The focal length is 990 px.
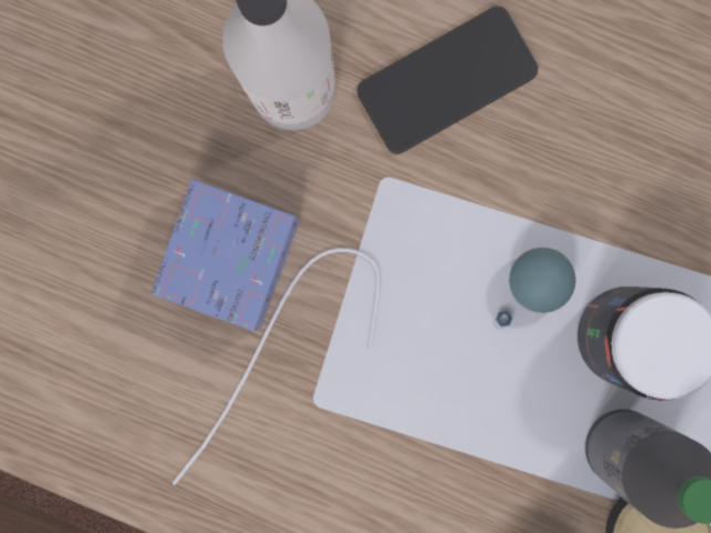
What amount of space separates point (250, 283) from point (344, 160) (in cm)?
14.9

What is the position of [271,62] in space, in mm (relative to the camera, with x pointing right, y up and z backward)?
(-56, 137, -666)

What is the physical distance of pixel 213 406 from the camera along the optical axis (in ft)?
2.901

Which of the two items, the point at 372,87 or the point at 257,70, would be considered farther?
the point at 372,87

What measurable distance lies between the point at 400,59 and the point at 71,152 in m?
0.306

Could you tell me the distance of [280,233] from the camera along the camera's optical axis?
819mm

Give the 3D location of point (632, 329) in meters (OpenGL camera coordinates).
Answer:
(0.212, -0.048, -0.758)

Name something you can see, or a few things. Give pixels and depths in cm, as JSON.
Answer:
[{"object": "bottle", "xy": [282, 59], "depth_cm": 66.5}, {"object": "jar", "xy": [650, 341], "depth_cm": 75.8}]

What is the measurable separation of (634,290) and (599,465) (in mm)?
152

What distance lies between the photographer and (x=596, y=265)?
88.4cm

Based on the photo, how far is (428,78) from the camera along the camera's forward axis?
0.877m

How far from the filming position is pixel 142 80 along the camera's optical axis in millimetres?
886

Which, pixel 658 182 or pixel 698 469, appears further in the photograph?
pixel 658 182

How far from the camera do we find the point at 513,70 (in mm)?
877

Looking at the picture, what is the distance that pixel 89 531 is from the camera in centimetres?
153.7

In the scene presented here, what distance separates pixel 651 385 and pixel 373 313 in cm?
24.8

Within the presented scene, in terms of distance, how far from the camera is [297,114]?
80.3cm

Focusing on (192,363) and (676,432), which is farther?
(192,363)
